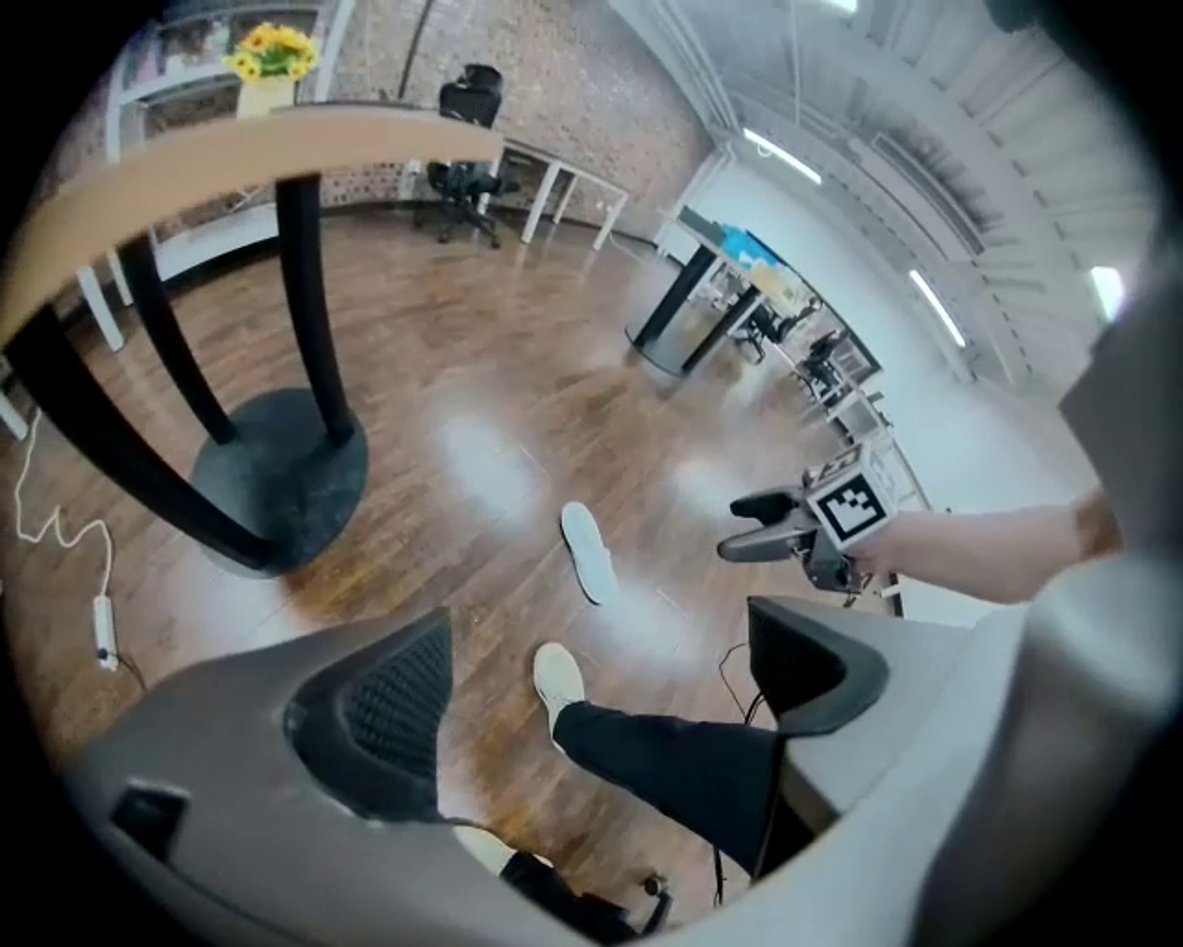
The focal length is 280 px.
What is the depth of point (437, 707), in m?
0.081
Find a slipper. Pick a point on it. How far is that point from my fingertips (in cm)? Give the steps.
Where the fingertips would meet: pixel (615, 596), depth ≈ 11.0 cm
Slipper: pixel (586, 553), depth ≈ 82.5 cm
Ahead = object depth - fingertip depth = 82.5 - 11.0 = 71.5 cm
Right of the fingertips ≈ -3.6 cm
Down from the fingertips ≈ 20.7 cm
Distance = √(ahead² + right² + down²) = √(71.5² + (-3.6)² + 20.7²) = 74.5 cm
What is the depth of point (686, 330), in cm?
250.7
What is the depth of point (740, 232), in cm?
115.1
